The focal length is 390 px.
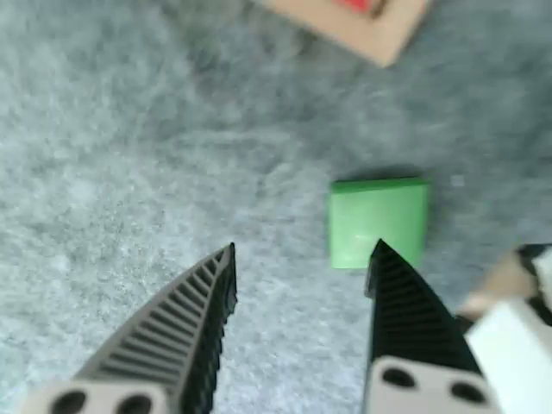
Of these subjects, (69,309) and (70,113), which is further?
(69,309)

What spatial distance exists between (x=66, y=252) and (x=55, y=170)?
0.127ft

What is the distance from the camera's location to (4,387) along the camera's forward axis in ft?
0.698

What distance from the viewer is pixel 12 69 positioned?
0.139m

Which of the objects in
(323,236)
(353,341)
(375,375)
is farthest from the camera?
(353,341)

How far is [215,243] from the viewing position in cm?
16.7

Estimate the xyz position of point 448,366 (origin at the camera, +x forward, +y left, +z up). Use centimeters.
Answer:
(7.9, -3.5, -3.2)

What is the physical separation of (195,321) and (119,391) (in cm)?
2.5

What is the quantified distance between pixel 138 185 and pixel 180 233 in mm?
26

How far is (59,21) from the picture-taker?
0.131 meters

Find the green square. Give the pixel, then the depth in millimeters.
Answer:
(379, 220), 150 millimeters

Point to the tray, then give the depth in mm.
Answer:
(362,26), 120 mm

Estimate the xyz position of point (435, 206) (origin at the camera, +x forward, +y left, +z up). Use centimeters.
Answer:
(15.6, -6.4, 0.1)

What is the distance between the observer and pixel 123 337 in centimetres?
8.7

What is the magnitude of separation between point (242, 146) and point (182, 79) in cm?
3.2

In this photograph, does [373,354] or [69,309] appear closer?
[373,354]

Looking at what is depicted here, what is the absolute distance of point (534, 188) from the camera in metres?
0.151

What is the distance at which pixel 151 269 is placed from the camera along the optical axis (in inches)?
6.87

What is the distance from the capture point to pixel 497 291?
0.172 metres
